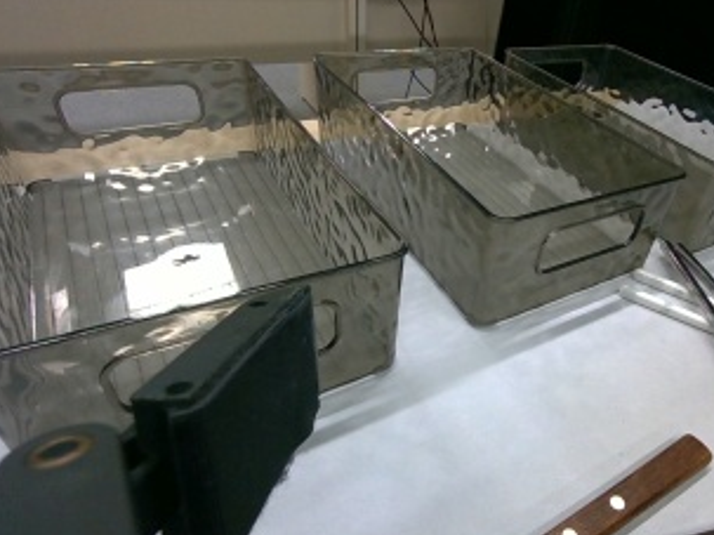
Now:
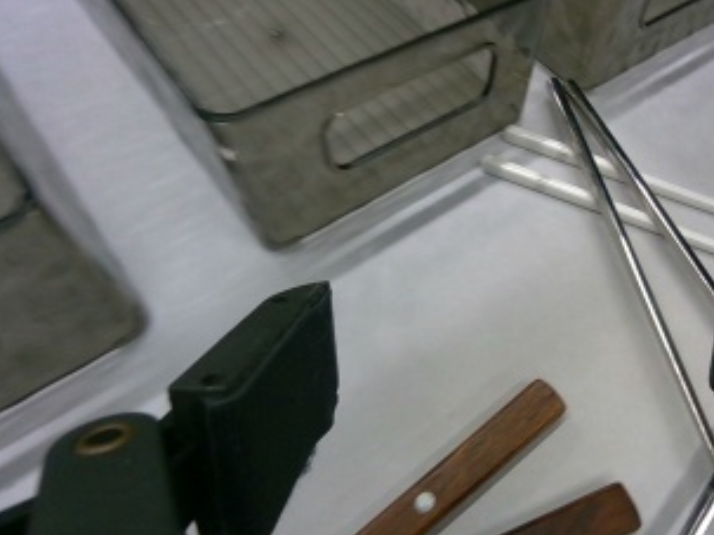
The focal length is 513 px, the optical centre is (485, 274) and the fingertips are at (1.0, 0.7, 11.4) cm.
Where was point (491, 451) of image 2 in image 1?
[661, 475]
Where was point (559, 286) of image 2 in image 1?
[690, 378]
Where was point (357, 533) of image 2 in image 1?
[567, 518]
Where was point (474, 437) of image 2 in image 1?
[647, 464]
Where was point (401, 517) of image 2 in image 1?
[601, 510]
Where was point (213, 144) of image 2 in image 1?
[469, 241]
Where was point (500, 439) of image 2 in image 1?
[667, 468]
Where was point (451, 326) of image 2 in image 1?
[612, 393]
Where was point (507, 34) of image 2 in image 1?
[652, 202]
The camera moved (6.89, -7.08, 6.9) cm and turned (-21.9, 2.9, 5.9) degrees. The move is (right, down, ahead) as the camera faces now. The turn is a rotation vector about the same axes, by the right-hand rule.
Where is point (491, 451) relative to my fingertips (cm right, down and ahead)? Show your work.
Same point in image 1: (661, 475)
Lens distortion: small
Corrected for the turn = (661, 475) rotated by (21.9, -2.9, -5.9) degrees = (631, 252)
Shift in y = 252 - 451 = -199 px
Pixels from centre = 252 - 274 = -22 px
Depth = (focal length * move down - pixels from centre * move ahead) / shift = (513 * (-7.08) - (-22) * 6.9) / (-199) = (-3632.04 - (-151.8)) / (-199) = -3480.24 / (-199) = 17.5 cm
Right of the camera = (x - centre x) * depth / focal length = (491 - 485) * 17.5 / 513 = 0.2 cm
Down from the camera = (y - centre y) * depth / focal length = (451 - 274) * 17.5 / 513 = 6.0 cm
Offset = (right, down, depth) - fingertips = (0.2, 6.0, 17.5) - (1.0, 0.7, 11.4) = (-0.8, 5.3, 6.1) cm
Between the fingers? no
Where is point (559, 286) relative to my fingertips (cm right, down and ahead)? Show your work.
Same point in image 1: (690, 378)
Lens distortion: small
Corrected for the turn = (690, 378) rotated by (21.9, -2.9, -5.9) degrees = (660, 160)
Shift in y = 160 - 286 = -126 px
Pixels from centre = 160 - 274 = -114 px
Depth = (focal length * move down - pixels from centre * move ahead) / shift = (513 * (-7.08) - (-114) * 6.9) / (-126) = (-3632.04 - (-786.6)) / (-126) = -2845.44 / (-126) = 22.6 cm
Right of the camera = (x - centre x) * depth / focal length = (559 - 485) * 22.6 / 513 = 3.3 cm
Down from the camera = (y - centre y) * depth / focal length = (286 - 274) * 22.6 / 513 = 0.5 cm
Offset = (right, down, depth) - fingertips = (3.3, 0.5, 22.6) - (1.0, 0.7, 11.4) = (2.3, -0.2, 11.2) cm
Between the fingers? no
